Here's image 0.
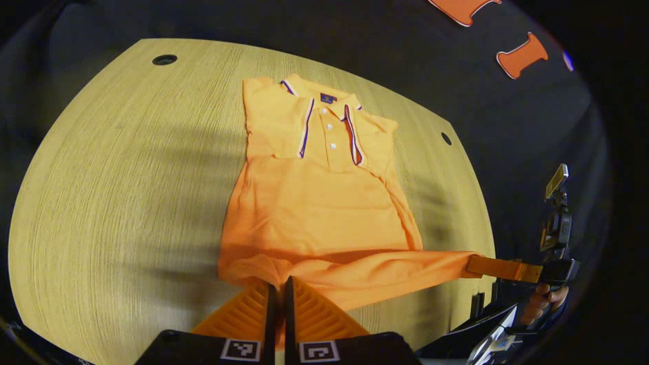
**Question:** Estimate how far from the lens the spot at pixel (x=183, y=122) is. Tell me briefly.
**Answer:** 279 mm from the camera.

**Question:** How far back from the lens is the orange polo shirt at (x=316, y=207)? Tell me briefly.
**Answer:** Looks like 307 mm.

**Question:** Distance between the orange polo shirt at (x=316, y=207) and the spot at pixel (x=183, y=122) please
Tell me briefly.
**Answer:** Approximately 254 mm.

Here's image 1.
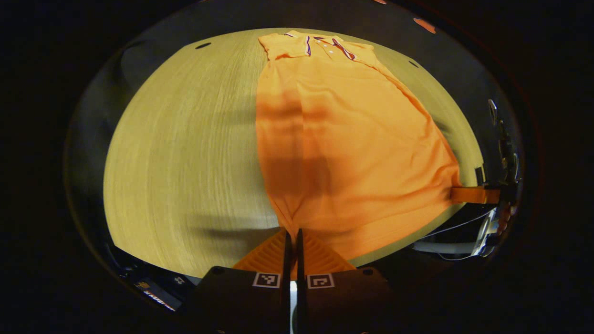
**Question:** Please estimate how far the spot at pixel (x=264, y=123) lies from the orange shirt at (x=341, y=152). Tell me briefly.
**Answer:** Around 95 mm, point to point.

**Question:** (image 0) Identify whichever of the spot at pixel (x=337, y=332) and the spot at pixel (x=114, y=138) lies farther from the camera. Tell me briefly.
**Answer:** The spot at pixel (x=114, y=138) sits farther back.

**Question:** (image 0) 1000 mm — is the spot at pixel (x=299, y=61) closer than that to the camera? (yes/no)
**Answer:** Yes

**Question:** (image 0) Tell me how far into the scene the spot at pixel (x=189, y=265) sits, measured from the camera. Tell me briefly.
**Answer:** Maybe 197 mm.

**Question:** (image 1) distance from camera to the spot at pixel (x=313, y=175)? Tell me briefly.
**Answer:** The spot at pixel (x=313, y=175) sits about 149 mm away.

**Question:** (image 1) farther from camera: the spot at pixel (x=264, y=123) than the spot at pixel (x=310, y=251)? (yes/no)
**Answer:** Yes

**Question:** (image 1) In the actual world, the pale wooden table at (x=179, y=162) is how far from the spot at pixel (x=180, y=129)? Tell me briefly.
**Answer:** Approximately 55 mm.

